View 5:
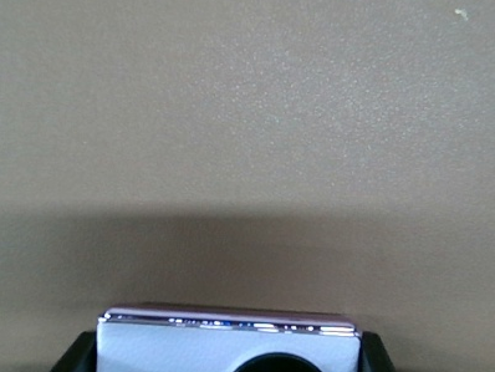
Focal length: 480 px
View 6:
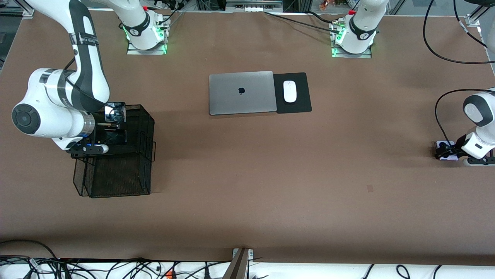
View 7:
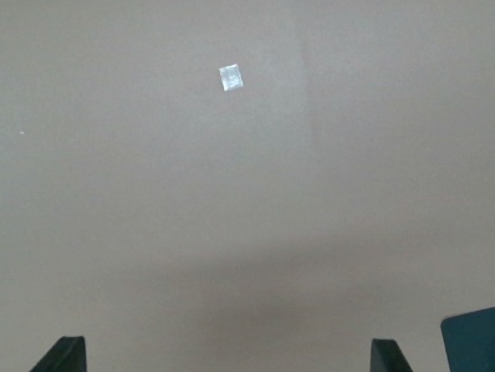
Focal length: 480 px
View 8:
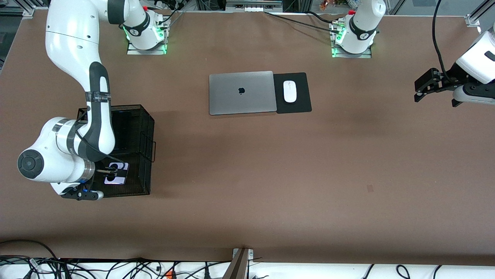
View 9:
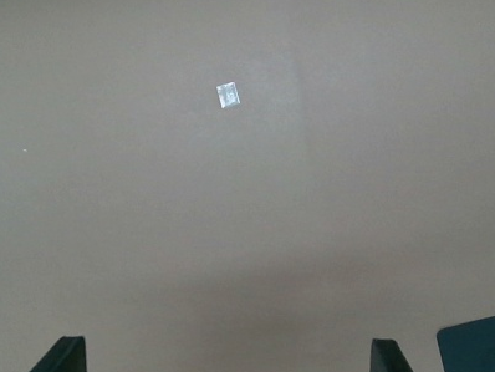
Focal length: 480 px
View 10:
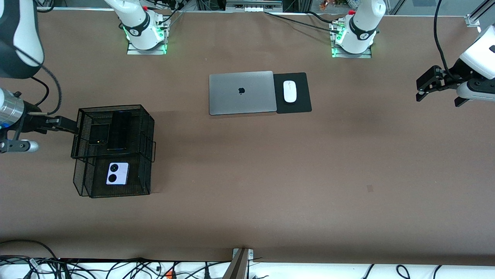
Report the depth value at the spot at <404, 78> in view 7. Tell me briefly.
Its depth is about 23.2 inches.
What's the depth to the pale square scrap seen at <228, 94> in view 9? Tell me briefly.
24.5 inches, roughly.
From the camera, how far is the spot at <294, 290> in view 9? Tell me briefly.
I'd say 24.9 inches.
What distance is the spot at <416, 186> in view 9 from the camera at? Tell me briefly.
About 24.2 inches from the camera.
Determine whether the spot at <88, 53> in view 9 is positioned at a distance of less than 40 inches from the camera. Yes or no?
Yes.
